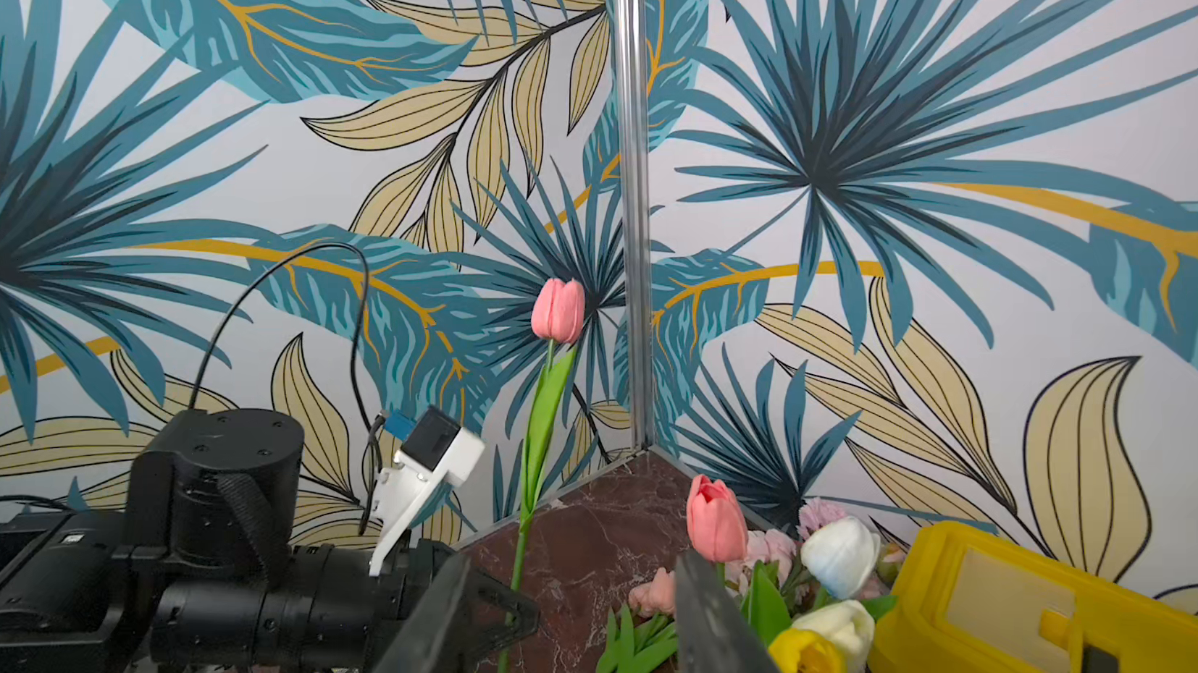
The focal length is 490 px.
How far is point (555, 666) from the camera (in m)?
0.552
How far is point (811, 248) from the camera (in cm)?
60.6
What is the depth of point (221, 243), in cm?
54.1
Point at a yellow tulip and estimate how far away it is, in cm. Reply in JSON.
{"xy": [807, 659], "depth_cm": 21.9}
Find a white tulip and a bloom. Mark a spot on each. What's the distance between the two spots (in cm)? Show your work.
White tulip: pixel (841, 623), depth ≈ 24.3 cm
Bloom: pixel (556, 318), depth ≈ 33.0 cm
Offset across the image ≈ 20.0 cm
Depth offset = 33.0 − 24.3 = 8.7 cm
Straight-line distance = √(offset across the image² + depth offset²) = √(20.0² + 8.7²) = 21.8 cm
